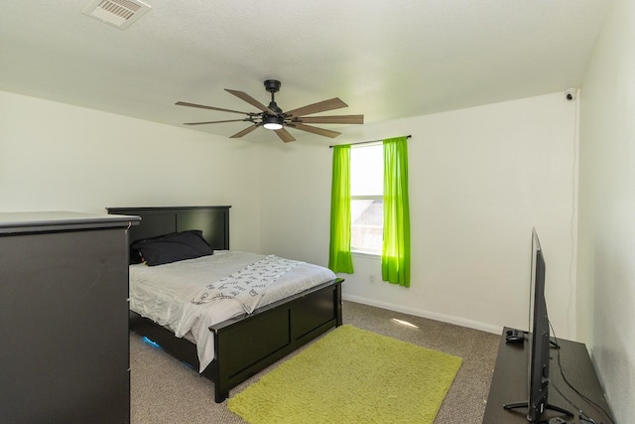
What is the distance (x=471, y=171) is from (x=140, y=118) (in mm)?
4021

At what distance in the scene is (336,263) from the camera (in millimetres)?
4215

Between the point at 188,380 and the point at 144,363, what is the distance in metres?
0.53

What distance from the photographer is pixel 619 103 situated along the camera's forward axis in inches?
56.9

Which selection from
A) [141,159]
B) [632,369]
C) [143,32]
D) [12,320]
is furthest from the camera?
[141,159]

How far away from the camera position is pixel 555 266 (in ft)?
9.48

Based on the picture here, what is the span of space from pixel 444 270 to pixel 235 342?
2460 mm

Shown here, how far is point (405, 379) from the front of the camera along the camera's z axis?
2340 millimetres

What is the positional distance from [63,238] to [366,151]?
3.71 m

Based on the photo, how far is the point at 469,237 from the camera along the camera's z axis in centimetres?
332

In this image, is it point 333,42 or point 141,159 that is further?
point 141,159

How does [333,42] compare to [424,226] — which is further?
[424,226]

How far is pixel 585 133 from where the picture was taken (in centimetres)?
243

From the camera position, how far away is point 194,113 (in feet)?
11.7

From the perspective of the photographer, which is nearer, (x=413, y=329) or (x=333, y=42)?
(x=333, y=42)

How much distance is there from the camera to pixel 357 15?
1.69 meters

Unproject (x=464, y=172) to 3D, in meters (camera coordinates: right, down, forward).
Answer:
(1.65, -0.44, 3.34)

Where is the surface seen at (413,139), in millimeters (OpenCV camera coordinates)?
(1171, -886, 3645)

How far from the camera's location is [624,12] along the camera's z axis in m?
1.37

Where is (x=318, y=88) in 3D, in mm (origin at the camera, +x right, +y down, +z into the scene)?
(14, -1138, 2756)

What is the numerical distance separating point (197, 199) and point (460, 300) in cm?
376

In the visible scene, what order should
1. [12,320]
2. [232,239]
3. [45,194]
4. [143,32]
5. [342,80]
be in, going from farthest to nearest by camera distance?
1. [232,239]
2. [45,194]
3. [342,80]
4. [143,32]
5. [12,320]

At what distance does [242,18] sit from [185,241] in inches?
112
